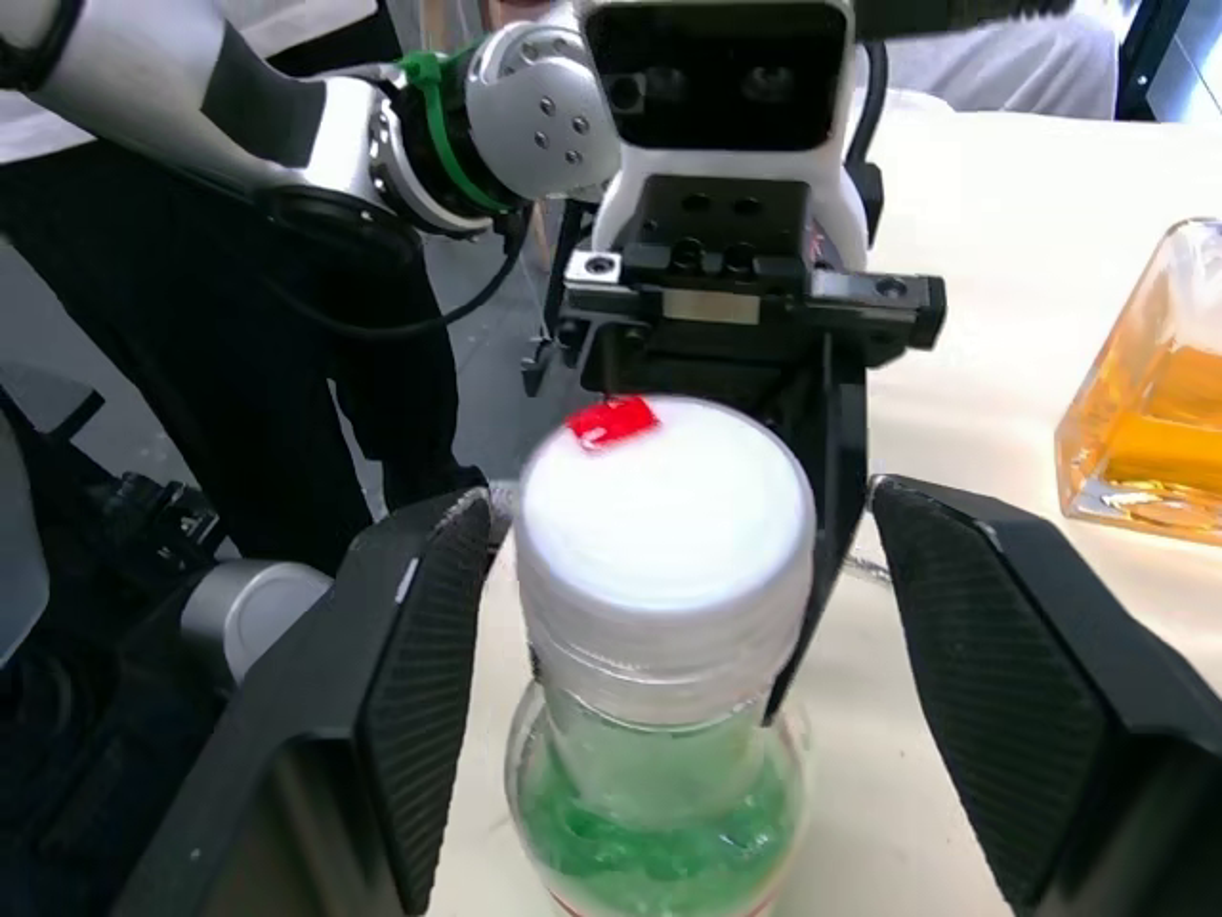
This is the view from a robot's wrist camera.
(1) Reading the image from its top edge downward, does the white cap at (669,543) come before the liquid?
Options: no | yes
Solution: yes
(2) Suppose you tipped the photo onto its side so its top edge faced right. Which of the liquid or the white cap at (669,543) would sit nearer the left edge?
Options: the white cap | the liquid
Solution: the liquid
